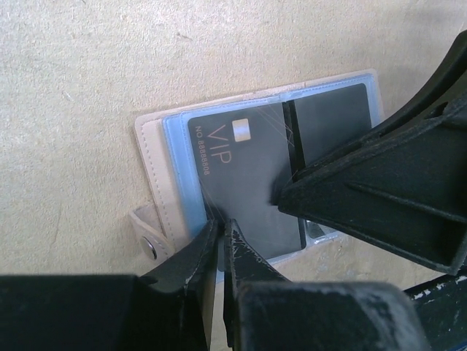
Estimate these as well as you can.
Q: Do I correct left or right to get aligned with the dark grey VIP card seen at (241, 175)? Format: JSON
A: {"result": "right"}
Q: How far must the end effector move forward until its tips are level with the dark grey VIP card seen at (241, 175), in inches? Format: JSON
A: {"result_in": 1.0}
